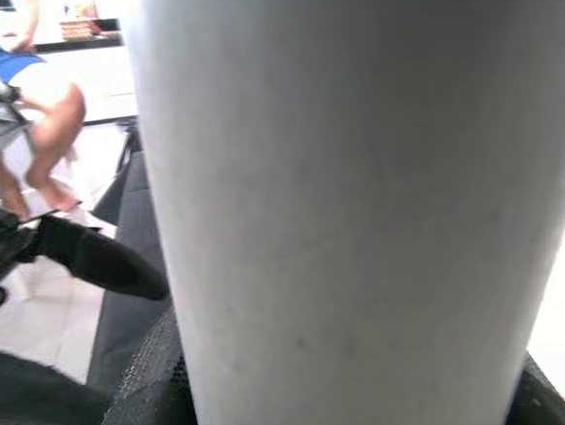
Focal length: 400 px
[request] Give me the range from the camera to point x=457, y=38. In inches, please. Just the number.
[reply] 1.5
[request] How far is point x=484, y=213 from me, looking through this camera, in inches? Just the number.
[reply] 1.8
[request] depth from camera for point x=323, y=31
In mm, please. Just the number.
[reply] 39
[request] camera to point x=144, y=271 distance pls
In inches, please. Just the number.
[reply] 8.5
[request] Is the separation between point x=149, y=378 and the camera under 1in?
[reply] No
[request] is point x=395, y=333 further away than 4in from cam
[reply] No
